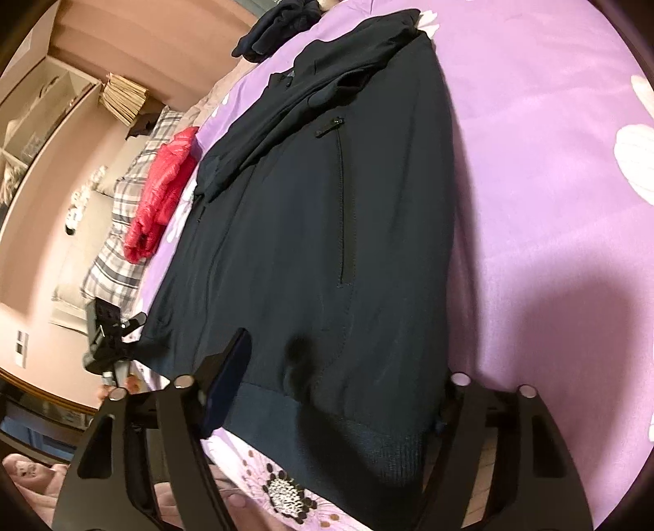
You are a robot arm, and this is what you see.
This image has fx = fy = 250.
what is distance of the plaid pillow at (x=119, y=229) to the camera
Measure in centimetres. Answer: 90.1 centimetres.
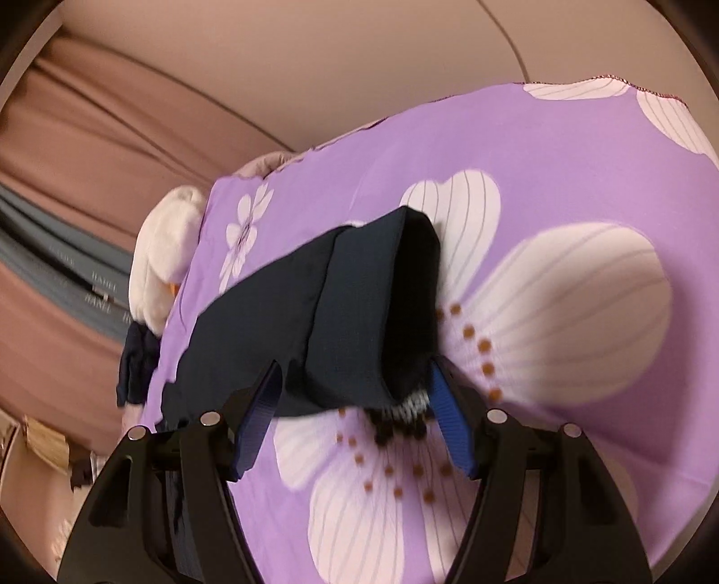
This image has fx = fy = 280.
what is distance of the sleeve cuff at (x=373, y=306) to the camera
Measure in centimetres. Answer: 11.2 centimetres.
